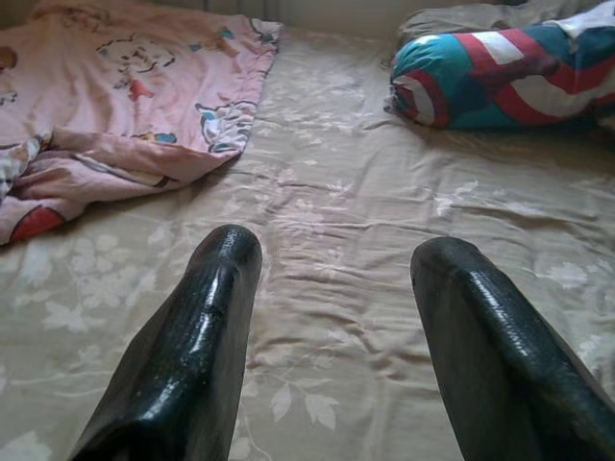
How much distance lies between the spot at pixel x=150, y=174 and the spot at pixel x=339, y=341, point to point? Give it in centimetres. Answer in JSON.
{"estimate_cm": 38.4}
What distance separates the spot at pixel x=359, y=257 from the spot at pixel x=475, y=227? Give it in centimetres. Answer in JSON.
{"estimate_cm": 23.0}
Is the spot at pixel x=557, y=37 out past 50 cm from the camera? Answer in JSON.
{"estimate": true}
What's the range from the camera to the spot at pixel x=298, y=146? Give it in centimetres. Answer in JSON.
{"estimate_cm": 77.4}
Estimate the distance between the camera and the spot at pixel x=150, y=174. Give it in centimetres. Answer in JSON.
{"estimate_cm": 60.1}
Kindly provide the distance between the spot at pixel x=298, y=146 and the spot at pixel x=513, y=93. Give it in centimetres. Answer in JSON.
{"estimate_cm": 46.8}
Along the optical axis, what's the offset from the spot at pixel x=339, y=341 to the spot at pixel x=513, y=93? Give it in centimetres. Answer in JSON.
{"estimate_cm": 34.1}
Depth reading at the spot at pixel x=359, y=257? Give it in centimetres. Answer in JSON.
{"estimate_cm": 57.3}
